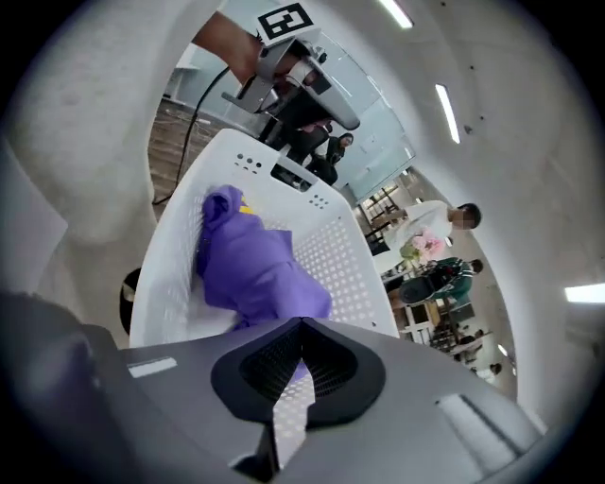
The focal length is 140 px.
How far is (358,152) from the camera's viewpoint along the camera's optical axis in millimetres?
2941

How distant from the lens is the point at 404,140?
100.58 inches

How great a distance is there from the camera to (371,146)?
9.186ft

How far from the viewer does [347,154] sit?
2.986m

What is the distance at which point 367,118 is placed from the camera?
2259mm

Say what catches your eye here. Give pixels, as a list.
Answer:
- purple garment (250,270)
- basket (283,181)

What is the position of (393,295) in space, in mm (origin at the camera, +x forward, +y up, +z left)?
(1844, -784, -1345)

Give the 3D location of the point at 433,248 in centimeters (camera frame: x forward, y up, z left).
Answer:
(35.5, -1.7, -40.7)

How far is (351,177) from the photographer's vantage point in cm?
353.6

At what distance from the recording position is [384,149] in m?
2.829

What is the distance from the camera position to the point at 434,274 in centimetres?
133.7
